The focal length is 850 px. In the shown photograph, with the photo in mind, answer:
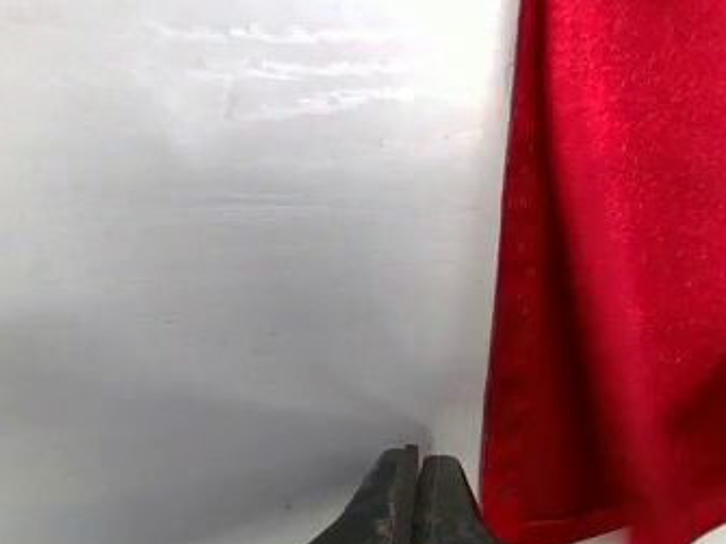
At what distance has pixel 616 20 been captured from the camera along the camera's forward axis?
0.131 metres

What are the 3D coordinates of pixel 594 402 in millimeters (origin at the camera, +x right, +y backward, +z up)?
(45, -161, -25)

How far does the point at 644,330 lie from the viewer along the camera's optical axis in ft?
0.533

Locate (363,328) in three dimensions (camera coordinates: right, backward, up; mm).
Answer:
(0, -134, -9)

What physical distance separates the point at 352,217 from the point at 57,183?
0.040 meters

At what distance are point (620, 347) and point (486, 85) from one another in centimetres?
5.9

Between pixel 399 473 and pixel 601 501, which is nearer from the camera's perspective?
pixel 399 473

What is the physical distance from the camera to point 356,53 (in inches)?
4.58

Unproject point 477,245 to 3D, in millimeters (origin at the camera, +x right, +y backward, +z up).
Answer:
(19, -137, 4)

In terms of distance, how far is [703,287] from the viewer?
16.6 cm

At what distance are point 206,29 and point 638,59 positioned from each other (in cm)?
6.9

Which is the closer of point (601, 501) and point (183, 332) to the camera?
point (183, 332)

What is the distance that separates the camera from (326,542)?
99 millimetres

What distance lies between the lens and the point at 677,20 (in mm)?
136

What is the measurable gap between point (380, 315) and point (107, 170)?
46mm

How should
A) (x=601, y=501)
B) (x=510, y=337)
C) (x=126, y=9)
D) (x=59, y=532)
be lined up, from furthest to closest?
(x=601, y=501) > (x=510, y=337) > (x=59, y=532) > (x=126, y=9)

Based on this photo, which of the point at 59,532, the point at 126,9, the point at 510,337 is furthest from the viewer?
the point at 510,337

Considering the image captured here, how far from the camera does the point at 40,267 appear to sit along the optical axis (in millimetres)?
110

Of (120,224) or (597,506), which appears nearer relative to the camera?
(120,224)

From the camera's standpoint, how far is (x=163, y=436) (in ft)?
0.416

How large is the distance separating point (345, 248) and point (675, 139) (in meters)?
0.063

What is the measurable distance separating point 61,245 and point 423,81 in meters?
0.053

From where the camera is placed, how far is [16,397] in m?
0.115
